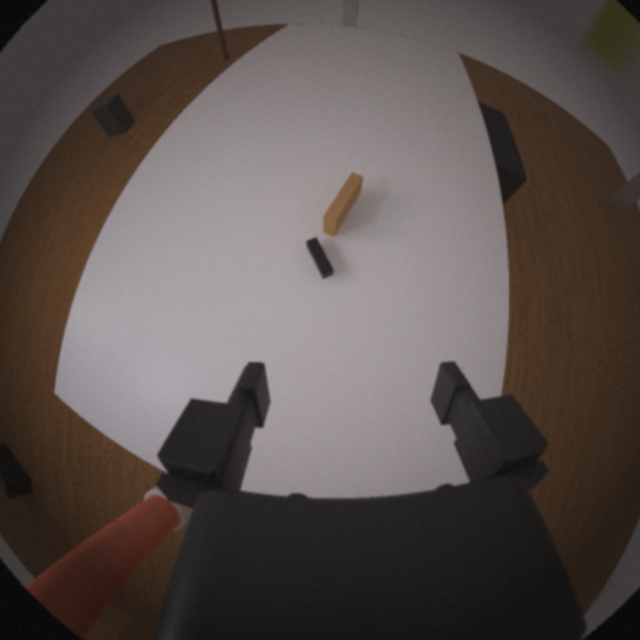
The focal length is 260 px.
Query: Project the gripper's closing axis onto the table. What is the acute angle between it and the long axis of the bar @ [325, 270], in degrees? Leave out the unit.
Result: 64
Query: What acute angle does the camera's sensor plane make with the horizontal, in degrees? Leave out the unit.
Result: 11
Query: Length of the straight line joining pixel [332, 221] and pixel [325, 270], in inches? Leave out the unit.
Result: 3.2
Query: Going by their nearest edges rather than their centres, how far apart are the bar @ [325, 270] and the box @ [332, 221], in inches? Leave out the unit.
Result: 0.9
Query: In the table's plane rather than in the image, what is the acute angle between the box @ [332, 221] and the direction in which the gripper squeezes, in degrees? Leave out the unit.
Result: 64
